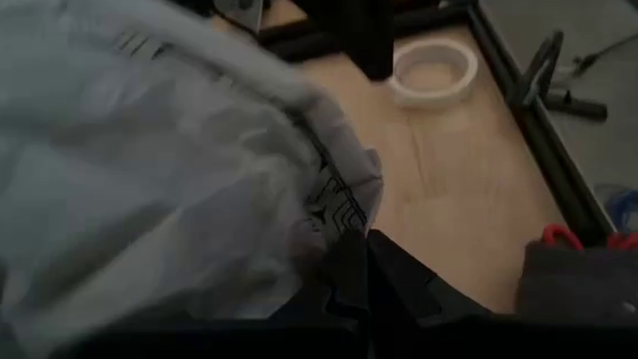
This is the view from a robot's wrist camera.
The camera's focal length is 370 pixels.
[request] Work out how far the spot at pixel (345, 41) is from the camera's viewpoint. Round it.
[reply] 19cm.
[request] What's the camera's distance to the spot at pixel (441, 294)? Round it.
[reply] 7cm.
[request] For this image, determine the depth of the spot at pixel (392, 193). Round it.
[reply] 35cm.
